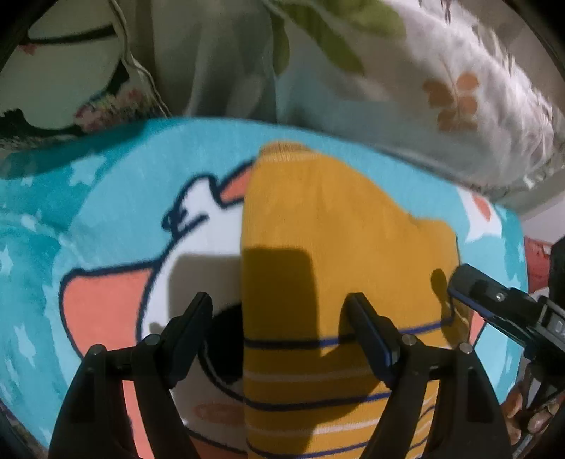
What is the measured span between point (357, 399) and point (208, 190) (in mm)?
192

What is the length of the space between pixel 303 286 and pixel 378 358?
0.195 feet

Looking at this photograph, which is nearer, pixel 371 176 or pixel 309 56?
pixel 309 56

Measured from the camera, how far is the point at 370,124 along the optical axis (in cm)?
18.4

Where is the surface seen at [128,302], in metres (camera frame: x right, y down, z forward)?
(-0.123, 0.053, 0.141)

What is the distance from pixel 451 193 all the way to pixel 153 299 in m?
0.368

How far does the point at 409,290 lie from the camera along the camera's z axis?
0.126m

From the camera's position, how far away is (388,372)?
6.1 centimetres

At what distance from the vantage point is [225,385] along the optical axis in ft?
0.450

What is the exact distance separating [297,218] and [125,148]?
0.197 meters

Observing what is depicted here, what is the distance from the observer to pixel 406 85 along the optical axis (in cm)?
12.2

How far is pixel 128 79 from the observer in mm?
135

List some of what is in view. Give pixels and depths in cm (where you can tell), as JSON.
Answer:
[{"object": "white floral pillow", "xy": [441, 81]}, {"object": "small mustard-yellow garment", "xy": [318, 247], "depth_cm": 13.0}, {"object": "turquoise cartoon blanket", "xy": [117, 184], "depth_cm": 16.5}]

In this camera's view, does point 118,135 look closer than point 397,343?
No

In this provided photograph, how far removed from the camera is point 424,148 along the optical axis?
0.628 ft

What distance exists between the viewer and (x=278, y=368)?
107 mm

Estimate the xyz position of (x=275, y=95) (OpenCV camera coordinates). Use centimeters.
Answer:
(-0.4, -14.4, 18.8)

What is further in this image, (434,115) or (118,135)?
(118,135)
